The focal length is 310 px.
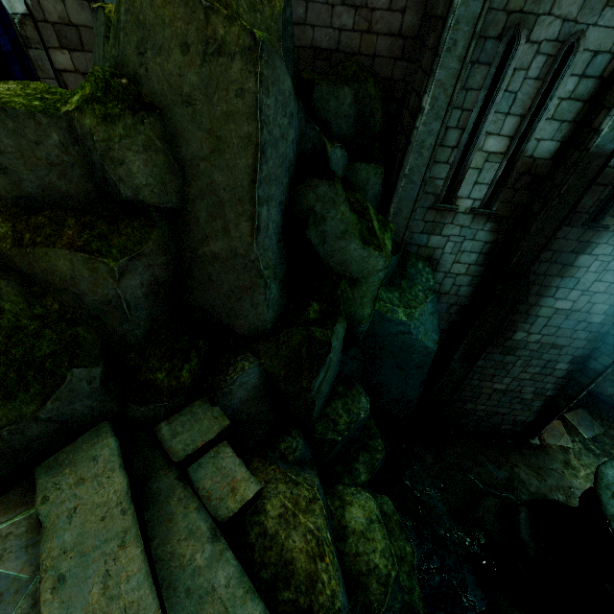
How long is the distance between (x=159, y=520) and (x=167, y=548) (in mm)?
300

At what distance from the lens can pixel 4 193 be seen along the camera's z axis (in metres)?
3.38

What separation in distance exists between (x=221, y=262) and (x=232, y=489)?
2.89 m

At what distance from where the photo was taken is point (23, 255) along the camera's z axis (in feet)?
10.7

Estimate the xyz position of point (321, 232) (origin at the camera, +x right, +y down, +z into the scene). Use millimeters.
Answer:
(235, -1177, 4859)

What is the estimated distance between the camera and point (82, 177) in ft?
11.4

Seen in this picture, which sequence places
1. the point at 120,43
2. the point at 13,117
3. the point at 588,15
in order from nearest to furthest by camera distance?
the point at 13,117, the point at 120,43, the point at 588,15

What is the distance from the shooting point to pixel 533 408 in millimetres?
11305

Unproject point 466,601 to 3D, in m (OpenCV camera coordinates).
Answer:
(4.49, 8.27, 8.63)

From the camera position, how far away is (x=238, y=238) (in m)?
3.84

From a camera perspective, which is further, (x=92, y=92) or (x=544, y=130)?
(x=544, y=130)

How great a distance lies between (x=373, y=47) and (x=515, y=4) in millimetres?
2350

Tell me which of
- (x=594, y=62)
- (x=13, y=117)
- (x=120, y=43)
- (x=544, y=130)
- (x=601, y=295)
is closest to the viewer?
(x=13, y=117)

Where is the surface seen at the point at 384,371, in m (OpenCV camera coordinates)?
(1.99, 1.67, 7.91)

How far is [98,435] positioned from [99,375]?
33.6 inches

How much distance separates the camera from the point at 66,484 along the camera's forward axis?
3344mm

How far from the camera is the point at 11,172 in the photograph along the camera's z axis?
329cm

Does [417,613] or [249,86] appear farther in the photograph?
[417,613]

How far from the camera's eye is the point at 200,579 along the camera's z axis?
10.0 feet

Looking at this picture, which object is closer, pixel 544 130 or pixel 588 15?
pixel 588 15

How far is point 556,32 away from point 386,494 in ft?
40.0

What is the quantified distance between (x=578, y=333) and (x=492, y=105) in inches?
286

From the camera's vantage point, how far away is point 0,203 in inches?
134
